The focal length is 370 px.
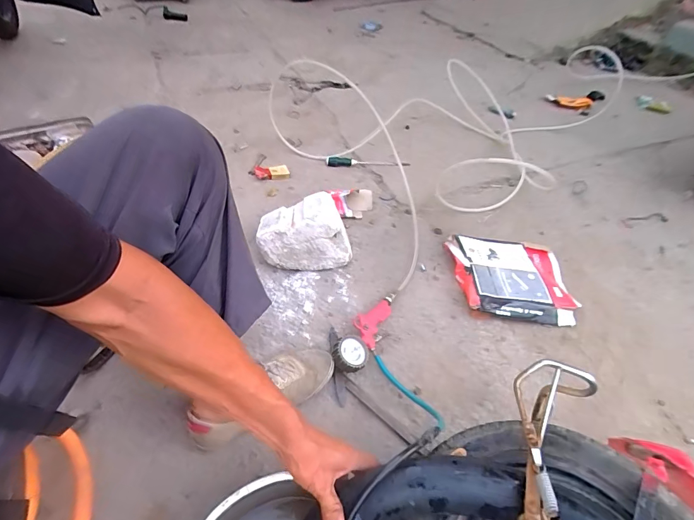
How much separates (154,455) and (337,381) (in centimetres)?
33.3

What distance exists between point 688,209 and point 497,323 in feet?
2.757

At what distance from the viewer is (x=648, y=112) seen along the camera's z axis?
5.299 ft

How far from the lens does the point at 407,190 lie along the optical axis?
4.026 feet

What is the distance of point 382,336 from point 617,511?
46.3 centimetres

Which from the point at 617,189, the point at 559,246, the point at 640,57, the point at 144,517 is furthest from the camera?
the point at 640,57

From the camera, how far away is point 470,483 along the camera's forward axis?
424mm

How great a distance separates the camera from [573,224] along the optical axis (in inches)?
43.18

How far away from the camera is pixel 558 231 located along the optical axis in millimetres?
1086

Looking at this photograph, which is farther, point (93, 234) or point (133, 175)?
point (133, 175)

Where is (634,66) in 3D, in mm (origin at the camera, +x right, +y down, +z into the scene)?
(1513, -1018, 1939)

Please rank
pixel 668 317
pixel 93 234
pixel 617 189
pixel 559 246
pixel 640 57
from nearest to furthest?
pixel 93 234 < pixel 668 317 < pixel 559 246 < pixel 617 189 < pixel 640 57

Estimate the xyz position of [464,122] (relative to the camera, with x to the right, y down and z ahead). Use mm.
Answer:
(462, -543, 1451)

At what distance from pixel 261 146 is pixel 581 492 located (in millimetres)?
1239

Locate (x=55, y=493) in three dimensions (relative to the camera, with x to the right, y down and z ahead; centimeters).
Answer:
(-44.8, 36.0, 56.7)

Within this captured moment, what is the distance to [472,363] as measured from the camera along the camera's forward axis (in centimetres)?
78.6

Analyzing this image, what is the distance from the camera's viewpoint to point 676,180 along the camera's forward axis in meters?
1.252

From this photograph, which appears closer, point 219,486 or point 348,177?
point 219,486

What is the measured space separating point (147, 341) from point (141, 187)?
0.520 ft

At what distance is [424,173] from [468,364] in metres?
0.700

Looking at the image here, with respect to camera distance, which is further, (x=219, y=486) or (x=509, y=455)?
(x=219, y=486)

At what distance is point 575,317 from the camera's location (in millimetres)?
873

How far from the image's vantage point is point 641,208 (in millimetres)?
1145
